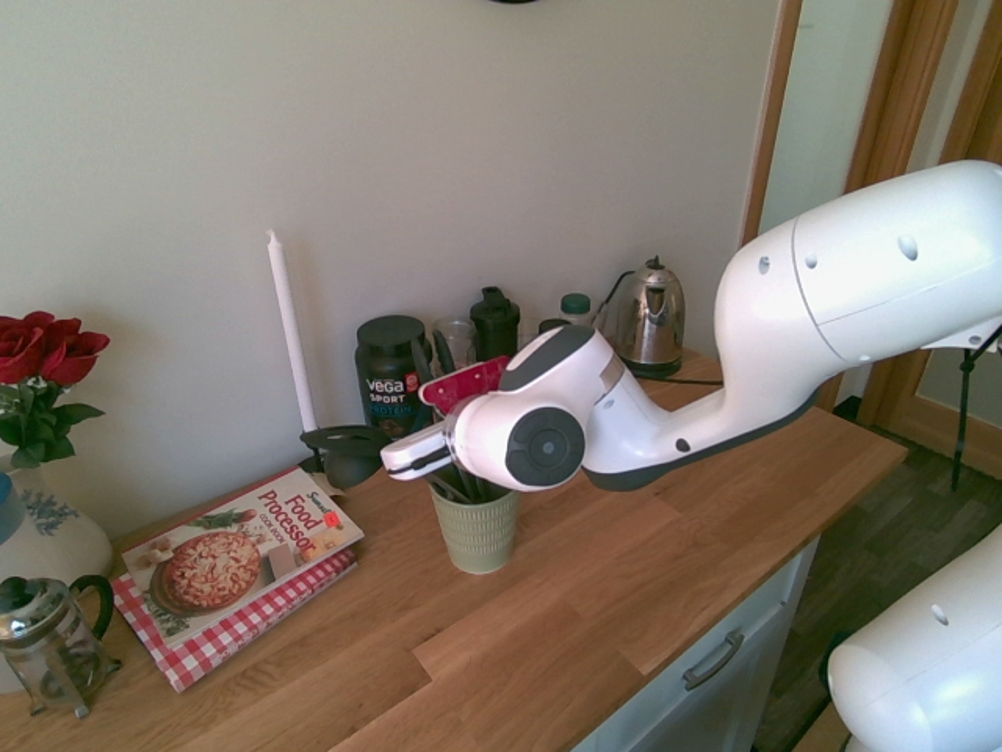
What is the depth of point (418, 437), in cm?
69.9
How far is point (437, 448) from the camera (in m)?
0.67
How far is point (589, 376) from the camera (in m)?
0.57
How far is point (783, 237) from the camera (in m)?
0.43
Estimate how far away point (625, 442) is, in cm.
59.2
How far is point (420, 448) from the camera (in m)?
0.66
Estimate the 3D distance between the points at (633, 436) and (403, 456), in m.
0.24
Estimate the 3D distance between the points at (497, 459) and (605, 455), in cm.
12.0
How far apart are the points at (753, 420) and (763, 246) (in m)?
0.15
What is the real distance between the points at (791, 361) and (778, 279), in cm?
6.4
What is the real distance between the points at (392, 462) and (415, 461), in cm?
4.9
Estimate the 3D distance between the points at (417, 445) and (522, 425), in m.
0.18
